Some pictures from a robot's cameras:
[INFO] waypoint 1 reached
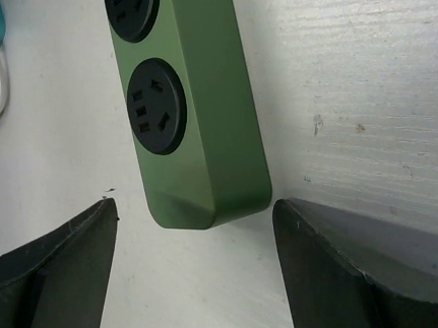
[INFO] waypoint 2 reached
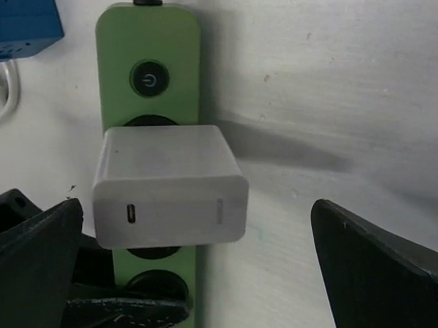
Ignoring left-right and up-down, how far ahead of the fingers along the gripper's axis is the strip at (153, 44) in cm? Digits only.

7

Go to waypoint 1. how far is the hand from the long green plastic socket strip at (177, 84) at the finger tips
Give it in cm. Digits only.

5

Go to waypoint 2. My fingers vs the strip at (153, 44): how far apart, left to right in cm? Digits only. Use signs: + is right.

-2

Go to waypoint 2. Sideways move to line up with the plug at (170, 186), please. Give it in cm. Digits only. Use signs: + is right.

-1

